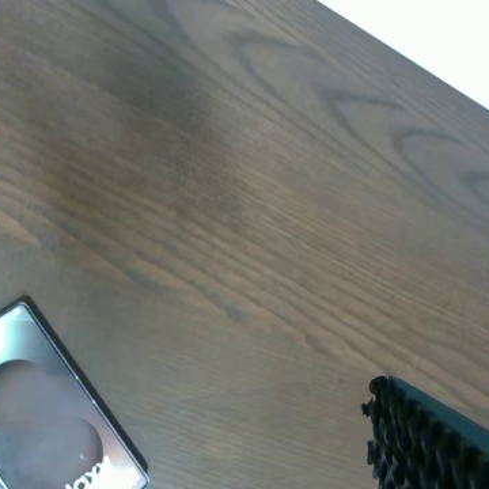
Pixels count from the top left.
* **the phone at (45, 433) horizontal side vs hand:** left
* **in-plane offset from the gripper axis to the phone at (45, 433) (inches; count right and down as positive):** [-3.7, 7.1]
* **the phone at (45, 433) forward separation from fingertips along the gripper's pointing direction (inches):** 5.7
